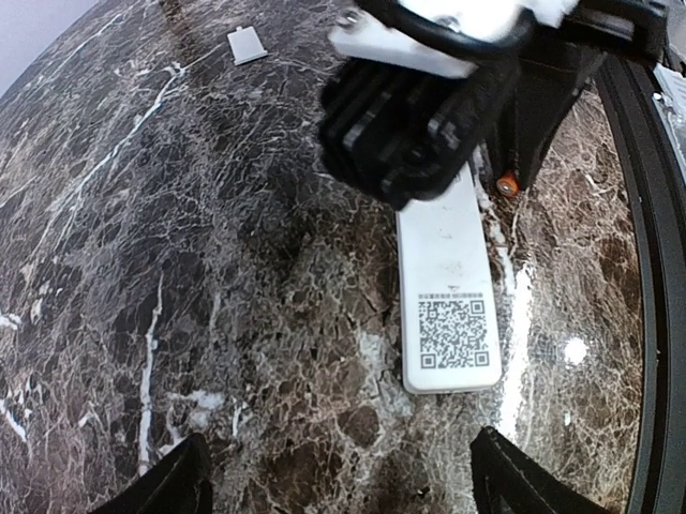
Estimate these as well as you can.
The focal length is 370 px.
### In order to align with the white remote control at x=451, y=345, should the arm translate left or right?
right

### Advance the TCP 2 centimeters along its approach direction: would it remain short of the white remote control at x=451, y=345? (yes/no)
yes

